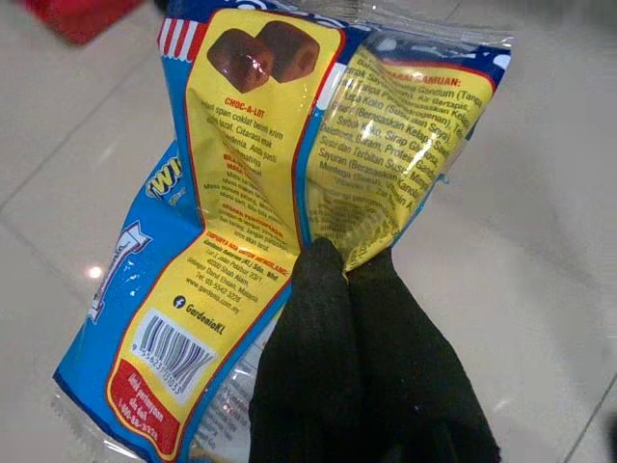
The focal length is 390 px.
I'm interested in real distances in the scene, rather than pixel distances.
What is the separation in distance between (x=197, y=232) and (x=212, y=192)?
1.7 centimetres

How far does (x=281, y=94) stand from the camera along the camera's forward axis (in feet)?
0.28

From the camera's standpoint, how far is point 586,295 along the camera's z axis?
0.61m

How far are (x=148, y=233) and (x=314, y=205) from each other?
65 mm

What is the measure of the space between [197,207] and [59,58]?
98.9cm

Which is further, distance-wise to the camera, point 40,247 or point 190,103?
point 40,247

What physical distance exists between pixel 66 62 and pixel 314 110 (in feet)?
3.33

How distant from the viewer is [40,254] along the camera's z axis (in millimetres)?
722

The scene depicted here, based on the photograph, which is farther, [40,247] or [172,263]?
[40,247]

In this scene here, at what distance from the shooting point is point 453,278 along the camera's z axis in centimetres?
64.5

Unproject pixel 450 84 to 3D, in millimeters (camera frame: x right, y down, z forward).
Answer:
(27, -29, 76)

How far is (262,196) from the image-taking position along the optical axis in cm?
10.4

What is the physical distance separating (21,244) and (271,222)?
82.6 cm

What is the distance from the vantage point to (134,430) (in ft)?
0.38

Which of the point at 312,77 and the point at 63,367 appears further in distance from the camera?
the point at 63,367

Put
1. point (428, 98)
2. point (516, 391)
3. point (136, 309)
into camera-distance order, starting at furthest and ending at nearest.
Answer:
point (516, 391) > point (136, 309) > point (428, 98)

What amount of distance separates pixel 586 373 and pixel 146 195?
0.68 metres

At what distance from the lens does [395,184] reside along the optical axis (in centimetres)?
8.0

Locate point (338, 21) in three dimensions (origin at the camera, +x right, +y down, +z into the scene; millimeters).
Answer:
(6, -47, 85)

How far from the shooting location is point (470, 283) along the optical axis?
2.097ft

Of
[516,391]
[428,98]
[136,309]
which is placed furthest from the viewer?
[516,391]

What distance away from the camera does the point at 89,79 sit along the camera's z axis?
835mm

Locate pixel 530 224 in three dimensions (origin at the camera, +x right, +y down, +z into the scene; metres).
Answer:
(0.367, -0.018, 0.655)
